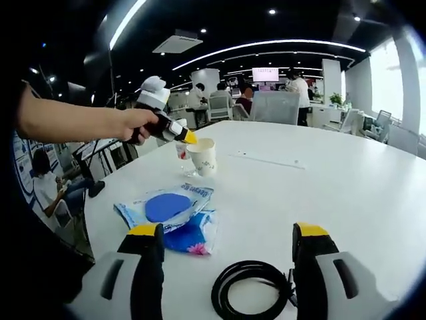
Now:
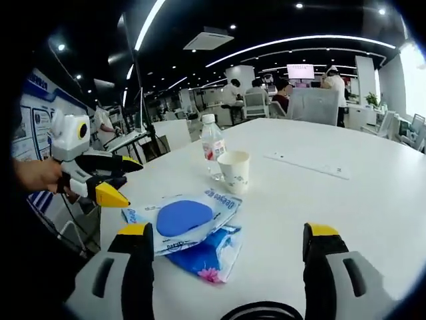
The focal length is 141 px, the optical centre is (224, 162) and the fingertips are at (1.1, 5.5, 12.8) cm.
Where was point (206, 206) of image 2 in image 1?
[184, 196]
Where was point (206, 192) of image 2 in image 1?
[182, 186]
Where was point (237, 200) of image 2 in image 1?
[210, 190]
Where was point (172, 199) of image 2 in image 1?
[155, 194]
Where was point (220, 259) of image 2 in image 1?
[204, 235]
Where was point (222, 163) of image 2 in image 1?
[191, 151]
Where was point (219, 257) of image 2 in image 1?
[203, 233]
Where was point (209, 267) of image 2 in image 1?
[195, 243]
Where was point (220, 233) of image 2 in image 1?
[200, 215]
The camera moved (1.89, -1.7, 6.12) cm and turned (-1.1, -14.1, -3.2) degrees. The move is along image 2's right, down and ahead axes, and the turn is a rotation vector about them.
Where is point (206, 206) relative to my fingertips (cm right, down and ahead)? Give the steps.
In image 1: (184, 196)
Lens distortion: small
Without the rotation = (184, 196) rotated by (1.1, 14.1, 3.2) degrees = (218, 191)
Disparity in y = 191 - 206 = -15 px
Pixels from centre = 191 - 162 = 29 px
Depth = (focal length * move down - pixels from centre * move ahead) / disparity = (141 * (-1.7) - 29 * 6.12) / (-15) = (-239.7 - 177.48) / (-15) = -417.18 / (-15) = 27.8 cm
Right of the camera ≈ -3.7 cm
Down from the camera ≈ 8.9 cm
Offset = (right, down, depth) - fingertips = (-3.7, 8.9, 27.8) - (1.1, 5.5, 12.8) = (-4.8, 3.4, 15.0) cm
Between the fingers? no
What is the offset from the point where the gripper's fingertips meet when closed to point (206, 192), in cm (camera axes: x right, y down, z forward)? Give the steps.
In image 1: (182, 186)
Lens distortion: too large to triangulate
Estimated depth ≈ 33.6 cm
Right of the camera = (x - centre x) * depth / focal length = (206 - 224) * 33.6 / 141 = -4.3 cm
Down from the camera = (y - centre y) * depth / focal length = (192 - 162) * 33.6 / 141 = 7.1 cm
Offset = (right, down, depth) - fingertips = (-4.3, 7.1, 33.6) - (1.1, 5.5, 12.8) = (-5.4, 1.6, 20.8) cm
Between the fingers? no
